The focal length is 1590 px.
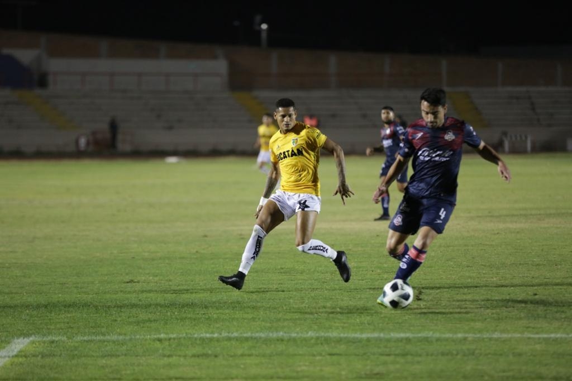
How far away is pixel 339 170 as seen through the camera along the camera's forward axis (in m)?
18.8

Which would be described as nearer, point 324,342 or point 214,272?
point 324,342

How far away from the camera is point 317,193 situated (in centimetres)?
1902

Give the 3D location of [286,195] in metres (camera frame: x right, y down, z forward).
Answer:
(0.00, 0.06, 19.00)

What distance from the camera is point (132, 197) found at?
152ft

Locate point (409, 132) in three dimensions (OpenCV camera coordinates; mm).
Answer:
(1264, -599, 16297)

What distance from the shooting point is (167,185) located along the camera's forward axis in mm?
55062

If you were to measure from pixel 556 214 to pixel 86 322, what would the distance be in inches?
787

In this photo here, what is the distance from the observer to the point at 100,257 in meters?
24.8

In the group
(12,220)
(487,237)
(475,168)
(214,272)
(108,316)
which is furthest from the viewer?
(475,168)

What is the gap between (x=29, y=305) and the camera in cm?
1719

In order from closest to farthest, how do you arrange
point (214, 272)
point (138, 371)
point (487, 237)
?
1. point (138, 371)
2. point (214, 272)
3. point (487, 237)

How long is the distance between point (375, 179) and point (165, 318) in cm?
4250

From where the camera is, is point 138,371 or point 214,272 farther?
point 214,272

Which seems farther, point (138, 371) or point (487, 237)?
point (487, 237)

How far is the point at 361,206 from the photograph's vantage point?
39969 millimetres

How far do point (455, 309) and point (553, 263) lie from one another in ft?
19.4

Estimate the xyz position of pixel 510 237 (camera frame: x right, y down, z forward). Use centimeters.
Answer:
(386, 80, 2731)

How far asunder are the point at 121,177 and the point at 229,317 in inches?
1903

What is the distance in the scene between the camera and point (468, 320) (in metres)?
14.8

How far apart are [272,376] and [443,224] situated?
464 centimetres

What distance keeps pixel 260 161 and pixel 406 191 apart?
4410 centimetres

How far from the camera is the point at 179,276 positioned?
20766 millimetres
